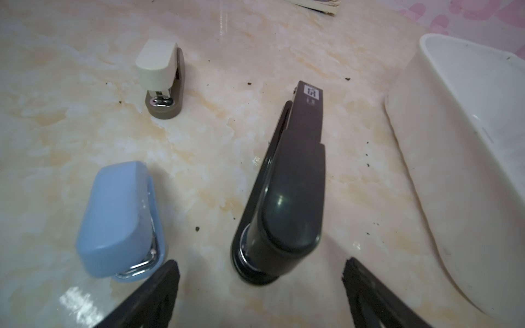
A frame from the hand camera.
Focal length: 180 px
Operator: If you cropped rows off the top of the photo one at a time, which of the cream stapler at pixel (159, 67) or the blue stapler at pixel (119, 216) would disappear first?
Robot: the cream stapler
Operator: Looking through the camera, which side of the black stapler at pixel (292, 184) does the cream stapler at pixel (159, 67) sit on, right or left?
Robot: left
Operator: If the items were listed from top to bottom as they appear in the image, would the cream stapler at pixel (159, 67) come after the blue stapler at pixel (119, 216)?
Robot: no
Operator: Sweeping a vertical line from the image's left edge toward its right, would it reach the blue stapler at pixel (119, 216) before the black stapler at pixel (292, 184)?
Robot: yes
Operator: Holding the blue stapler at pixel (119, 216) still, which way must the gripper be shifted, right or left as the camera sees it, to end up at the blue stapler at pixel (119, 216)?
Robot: left
